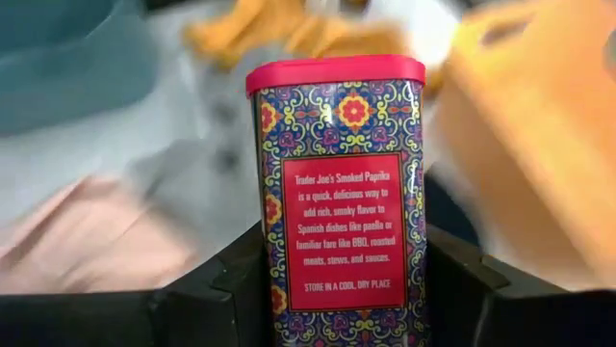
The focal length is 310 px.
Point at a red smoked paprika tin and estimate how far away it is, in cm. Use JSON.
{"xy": [337, 105], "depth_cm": 7.8}
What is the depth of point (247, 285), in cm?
6.6
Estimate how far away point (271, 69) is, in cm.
7.9
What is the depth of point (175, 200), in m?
0.34
